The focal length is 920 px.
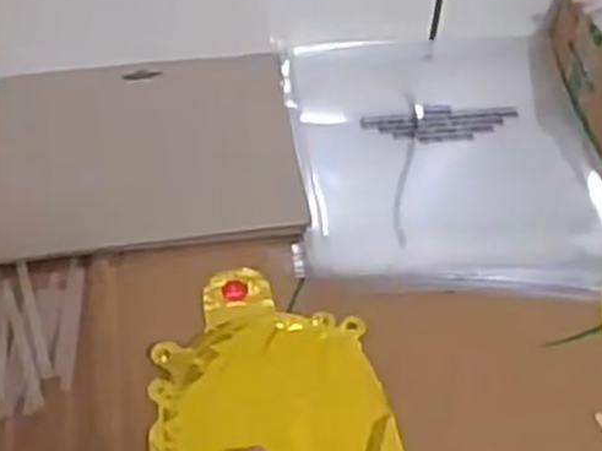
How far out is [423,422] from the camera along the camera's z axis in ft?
1.678

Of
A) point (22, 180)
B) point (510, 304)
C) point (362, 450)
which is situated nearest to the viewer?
point (362, 450)

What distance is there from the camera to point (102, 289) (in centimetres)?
55.5

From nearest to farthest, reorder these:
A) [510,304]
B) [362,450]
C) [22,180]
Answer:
1. [362,450]
2. [510,304]
3. [22,180]

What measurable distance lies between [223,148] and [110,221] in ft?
0.320

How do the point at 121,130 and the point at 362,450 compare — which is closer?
the point at 362,450

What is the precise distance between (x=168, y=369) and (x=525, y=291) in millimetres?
222

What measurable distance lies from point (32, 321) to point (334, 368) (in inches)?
6.84

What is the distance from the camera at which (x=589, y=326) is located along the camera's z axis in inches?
21.75

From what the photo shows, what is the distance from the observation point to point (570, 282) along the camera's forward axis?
0.570 meters

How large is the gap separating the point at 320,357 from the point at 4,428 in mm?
173

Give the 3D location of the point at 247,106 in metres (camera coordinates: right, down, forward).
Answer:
(-0.040, -0.090, 0.689)

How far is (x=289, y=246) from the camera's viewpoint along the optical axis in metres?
0.587

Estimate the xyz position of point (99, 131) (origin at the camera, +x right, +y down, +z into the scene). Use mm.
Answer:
(-142, -67, 663)

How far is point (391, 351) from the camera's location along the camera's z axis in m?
0.537

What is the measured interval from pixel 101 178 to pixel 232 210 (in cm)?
9.8

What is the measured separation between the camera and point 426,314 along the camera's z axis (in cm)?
55.4

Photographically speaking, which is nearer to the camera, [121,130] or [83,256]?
[83,256]

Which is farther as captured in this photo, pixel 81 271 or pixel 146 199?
pixel 146 199

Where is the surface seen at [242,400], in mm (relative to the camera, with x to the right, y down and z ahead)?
(-32, 96, 515)

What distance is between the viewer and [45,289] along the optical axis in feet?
1.807

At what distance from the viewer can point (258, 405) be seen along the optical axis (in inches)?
20.25

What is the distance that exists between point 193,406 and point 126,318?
0.071 metres
